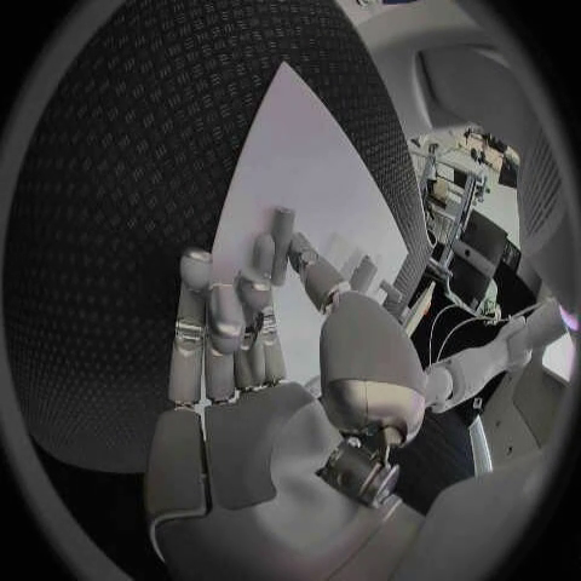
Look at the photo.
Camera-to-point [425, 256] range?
It's roughly 47.9 cm from the lens.

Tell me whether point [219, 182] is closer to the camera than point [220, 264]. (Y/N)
Y

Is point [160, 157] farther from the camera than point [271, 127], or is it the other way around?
Point [271, 127].

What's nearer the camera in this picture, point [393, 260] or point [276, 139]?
It's point [276, 139].

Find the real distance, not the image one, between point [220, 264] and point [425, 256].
My estimate is 68.8 cm.

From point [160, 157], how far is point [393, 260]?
Close to 37.2 cm.

